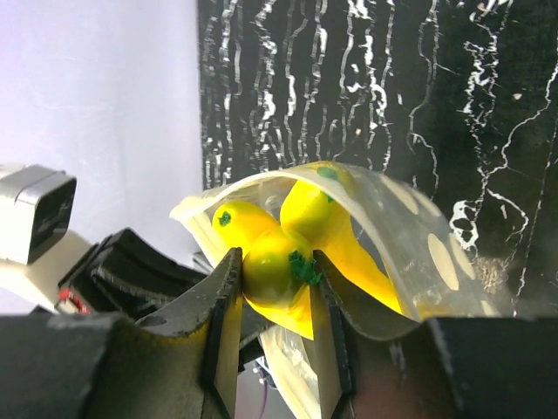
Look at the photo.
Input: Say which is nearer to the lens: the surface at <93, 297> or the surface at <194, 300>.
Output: The surface at <194, 300>, by the look of it.
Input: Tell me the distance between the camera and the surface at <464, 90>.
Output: Roughly 11.2 inches.
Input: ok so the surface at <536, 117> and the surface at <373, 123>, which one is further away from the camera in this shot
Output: The surface at <373, 123> is deeper.
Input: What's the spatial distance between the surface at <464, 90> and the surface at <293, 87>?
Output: Roughly 9.0 inches.
